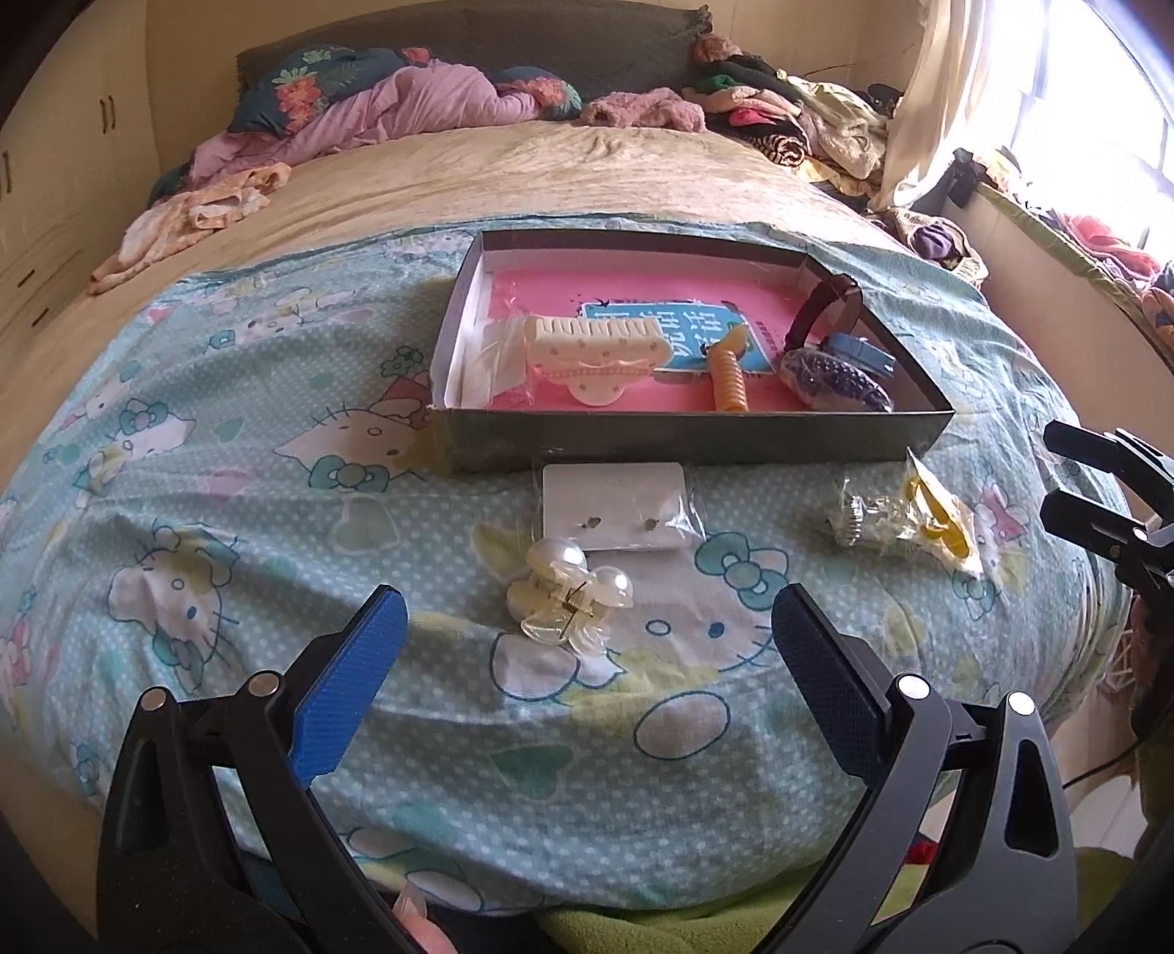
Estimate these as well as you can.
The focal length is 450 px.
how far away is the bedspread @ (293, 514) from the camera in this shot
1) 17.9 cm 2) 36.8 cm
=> 1
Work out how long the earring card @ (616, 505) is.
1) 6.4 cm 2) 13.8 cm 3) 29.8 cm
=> 1
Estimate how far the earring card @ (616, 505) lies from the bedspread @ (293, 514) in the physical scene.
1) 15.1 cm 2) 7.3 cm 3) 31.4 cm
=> 1
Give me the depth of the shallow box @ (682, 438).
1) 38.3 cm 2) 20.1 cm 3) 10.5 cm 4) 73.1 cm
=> 2
